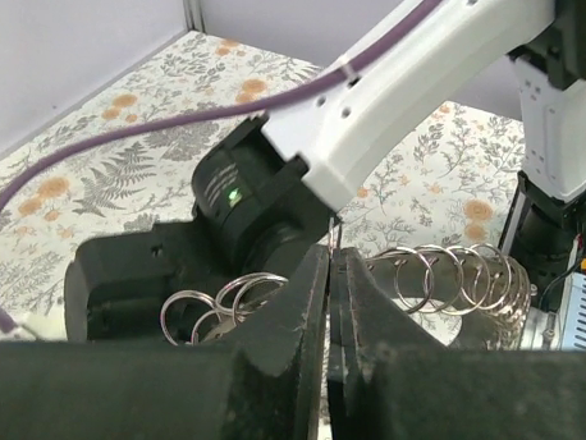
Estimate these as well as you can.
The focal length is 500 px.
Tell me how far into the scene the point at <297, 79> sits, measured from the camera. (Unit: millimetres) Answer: 896 millimetres or so.
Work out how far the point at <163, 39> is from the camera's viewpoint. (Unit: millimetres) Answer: Its depth is about 1007 millimetres.
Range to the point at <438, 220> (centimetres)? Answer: The camera is 65.6 centimetres from the point at <438, 220>.
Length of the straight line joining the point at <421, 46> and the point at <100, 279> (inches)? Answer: Just about 8.3 inches.
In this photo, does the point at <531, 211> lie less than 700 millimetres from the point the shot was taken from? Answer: Yes
